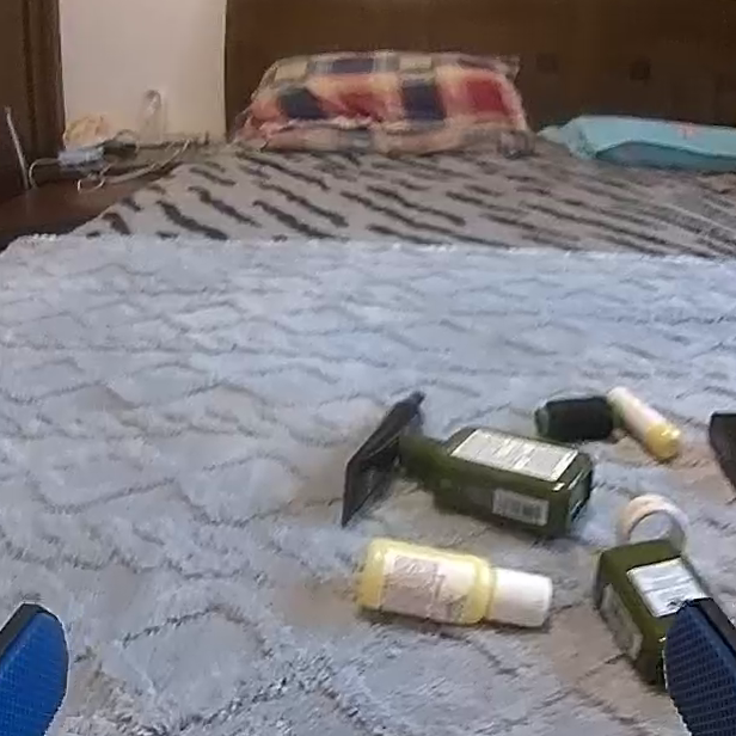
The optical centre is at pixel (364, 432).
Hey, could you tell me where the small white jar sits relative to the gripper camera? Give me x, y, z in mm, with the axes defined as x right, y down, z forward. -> [139, 58, 340]
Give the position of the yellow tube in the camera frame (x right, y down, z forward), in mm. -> [167, 14, 427]
